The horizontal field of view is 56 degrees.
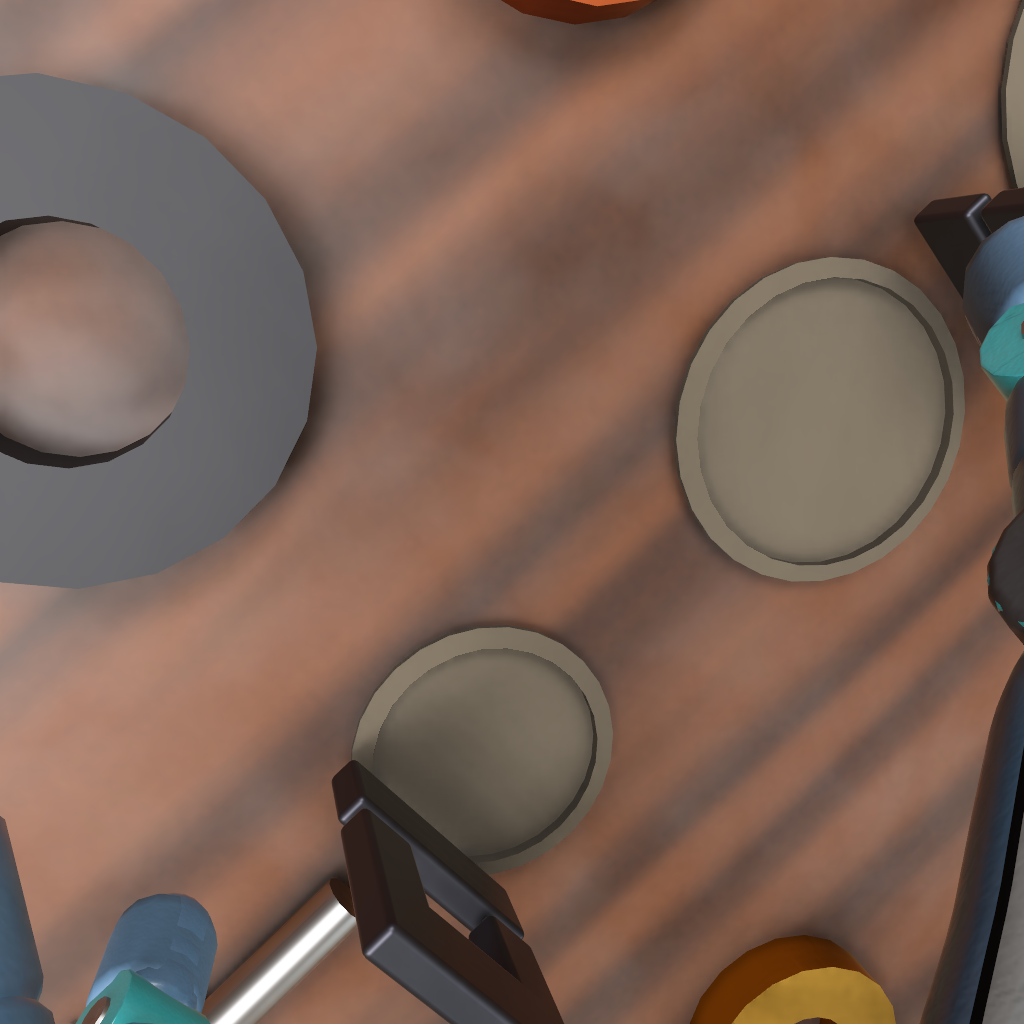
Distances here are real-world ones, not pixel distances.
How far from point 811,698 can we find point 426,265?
0.196 m

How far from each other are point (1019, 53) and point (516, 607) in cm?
23.0

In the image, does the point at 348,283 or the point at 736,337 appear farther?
the point at 736,337

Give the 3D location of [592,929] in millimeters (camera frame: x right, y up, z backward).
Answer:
(28, -143, -330)

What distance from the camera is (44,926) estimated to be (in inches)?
11.00

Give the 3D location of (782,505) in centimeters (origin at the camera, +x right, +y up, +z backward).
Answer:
(8.8, 0.2, -31.2)

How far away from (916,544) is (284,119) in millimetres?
242

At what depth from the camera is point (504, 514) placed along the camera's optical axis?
290mm

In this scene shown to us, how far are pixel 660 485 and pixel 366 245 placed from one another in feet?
0.375

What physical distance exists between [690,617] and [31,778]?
7.94 inches

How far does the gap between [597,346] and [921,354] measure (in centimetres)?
11.1

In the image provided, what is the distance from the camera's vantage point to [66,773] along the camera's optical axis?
0.891 ft

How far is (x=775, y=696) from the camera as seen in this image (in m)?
0.329

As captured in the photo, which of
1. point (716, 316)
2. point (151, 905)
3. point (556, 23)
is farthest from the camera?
point (716, 316)

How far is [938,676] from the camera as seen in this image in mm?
346

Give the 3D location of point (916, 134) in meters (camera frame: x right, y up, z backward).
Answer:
(0.125, 0.117, -0.298)

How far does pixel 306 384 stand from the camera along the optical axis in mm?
249

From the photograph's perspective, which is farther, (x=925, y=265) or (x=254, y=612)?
(x=925, y=265)

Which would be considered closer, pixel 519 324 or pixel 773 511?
pixel 519 324

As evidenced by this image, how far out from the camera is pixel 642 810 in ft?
1.066

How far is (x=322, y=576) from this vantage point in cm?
27.9

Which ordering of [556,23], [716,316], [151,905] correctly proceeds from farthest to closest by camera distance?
[716,316] > [556,23] > [151,905]

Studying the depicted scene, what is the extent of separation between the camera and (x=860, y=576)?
32.8cm
